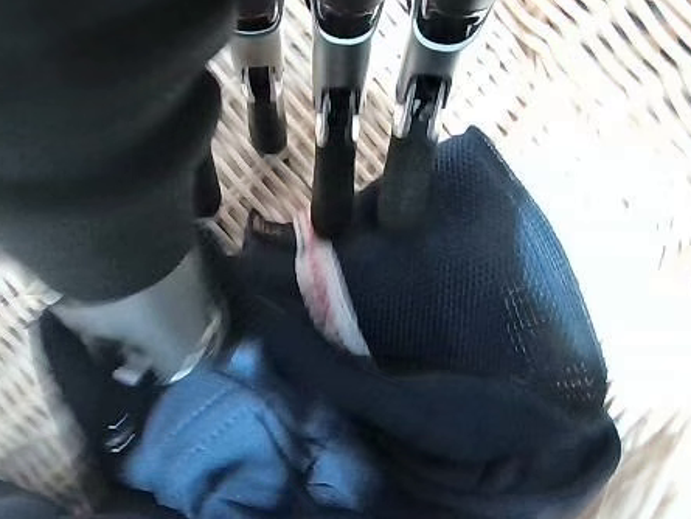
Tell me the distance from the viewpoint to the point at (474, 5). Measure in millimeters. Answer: 95 mm or so.
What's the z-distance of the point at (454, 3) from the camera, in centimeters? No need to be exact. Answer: The point at (454, 3) sits about 9 cm away.
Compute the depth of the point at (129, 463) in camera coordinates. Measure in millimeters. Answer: Approximately 147 mm.
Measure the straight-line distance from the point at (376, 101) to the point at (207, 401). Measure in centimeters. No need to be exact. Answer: I'd say 12 cm.
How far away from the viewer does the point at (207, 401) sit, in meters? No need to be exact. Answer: 0.15 m.
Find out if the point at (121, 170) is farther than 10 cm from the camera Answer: No.
